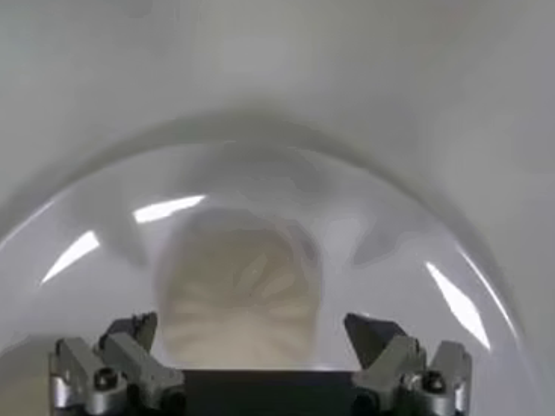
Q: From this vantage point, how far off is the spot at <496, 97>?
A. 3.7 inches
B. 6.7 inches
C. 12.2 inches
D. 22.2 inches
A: C
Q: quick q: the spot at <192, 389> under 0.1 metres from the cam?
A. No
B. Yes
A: A
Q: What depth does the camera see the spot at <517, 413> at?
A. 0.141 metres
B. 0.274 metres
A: B
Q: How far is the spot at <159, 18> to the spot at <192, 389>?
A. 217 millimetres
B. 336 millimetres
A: A
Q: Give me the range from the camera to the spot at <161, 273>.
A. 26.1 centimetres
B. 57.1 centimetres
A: A
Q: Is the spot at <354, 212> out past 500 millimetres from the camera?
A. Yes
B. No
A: B
